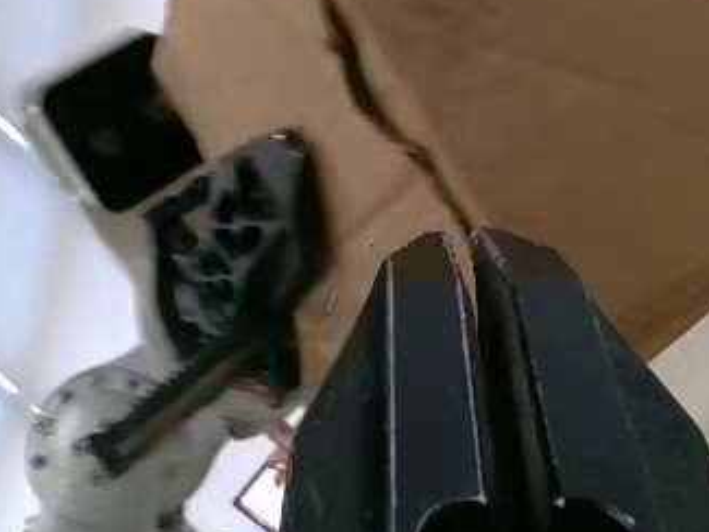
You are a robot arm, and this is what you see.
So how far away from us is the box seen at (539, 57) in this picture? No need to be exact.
13 centimetres.
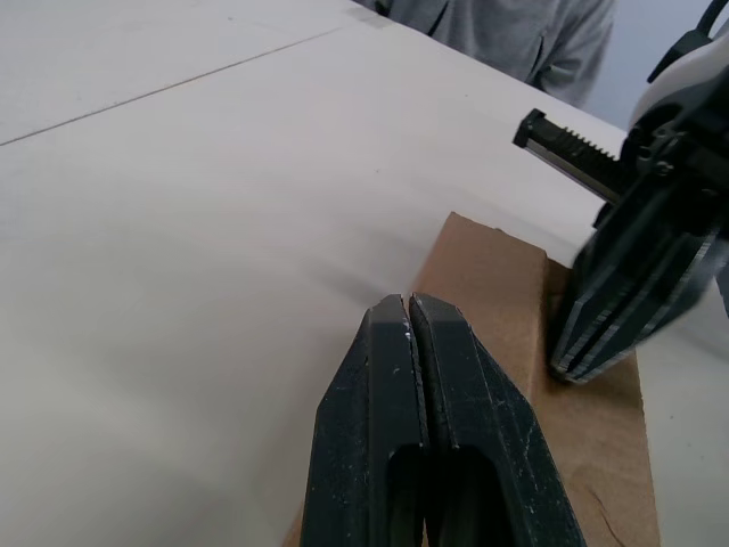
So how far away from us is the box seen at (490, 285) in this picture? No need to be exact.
12 centimetres.
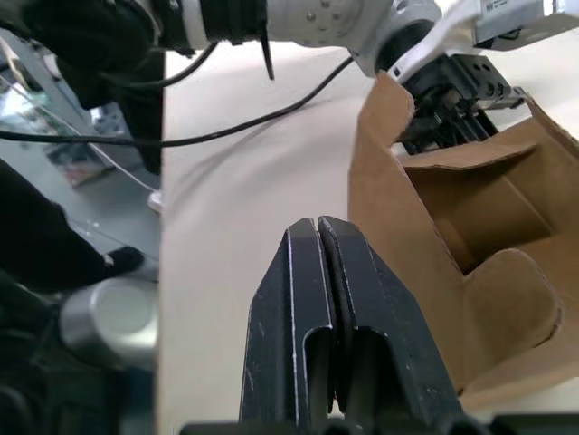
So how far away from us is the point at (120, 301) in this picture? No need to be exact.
37 centimetres.
